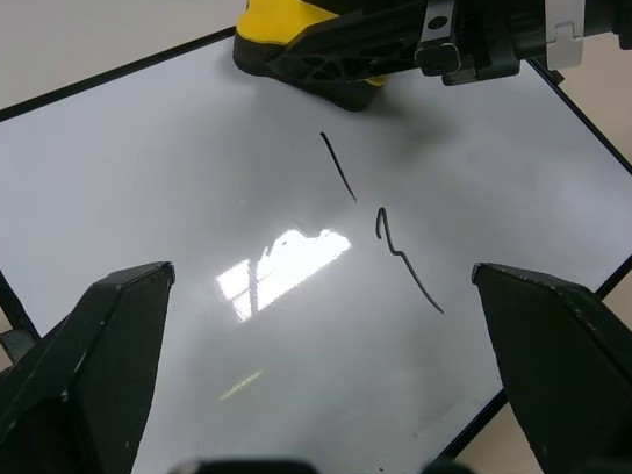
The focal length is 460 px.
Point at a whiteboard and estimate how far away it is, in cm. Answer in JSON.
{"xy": [307, 350], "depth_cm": 15.8}
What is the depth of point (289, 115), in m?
0.198
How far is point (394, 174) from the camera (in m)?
0.199
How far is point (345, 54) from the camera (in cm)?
17.0
